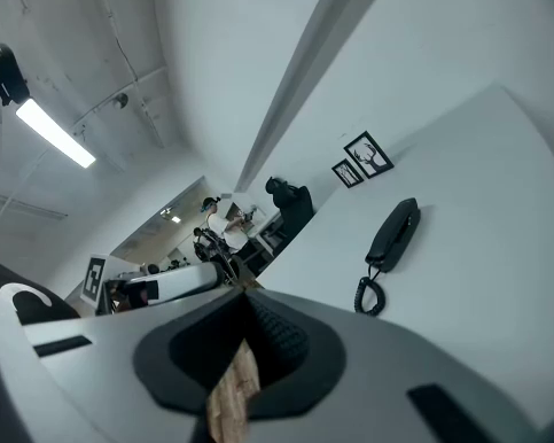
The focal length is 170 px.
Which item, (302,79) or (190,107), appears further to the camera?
(190,107)

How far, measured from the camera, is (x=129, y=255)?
334.4cm

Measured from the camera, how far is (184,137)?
2.679m

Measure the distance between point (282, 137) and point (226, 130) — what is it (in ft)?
2.162

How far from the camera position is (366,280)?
344 mm

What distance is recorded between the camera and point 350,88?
75.1 cm

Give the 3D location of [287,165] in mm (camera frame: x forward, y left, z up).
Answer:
(1632, -107, 536)

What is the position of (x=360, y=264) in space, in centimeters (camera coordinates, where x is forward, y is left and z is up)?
(42.2, -21.1, -10.9)

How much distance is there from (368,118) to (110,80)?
2.541m

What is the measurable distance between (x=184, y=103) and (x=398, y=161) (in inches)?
95.70

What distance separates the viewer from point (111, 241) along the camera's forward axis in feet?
7.170

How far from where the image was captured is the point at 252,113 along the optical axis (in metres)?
1.176

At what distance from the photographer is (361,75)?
2.153 ft

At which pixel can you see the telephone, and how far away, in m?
(393, 233), 0.322 m

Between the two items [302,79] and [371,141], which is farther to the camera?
[302,79]

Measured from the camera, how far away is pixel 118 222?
89.14 inches

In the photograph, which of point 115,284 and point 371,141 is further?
point 371,141

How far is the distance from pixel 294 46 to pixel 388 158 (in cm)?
68.6
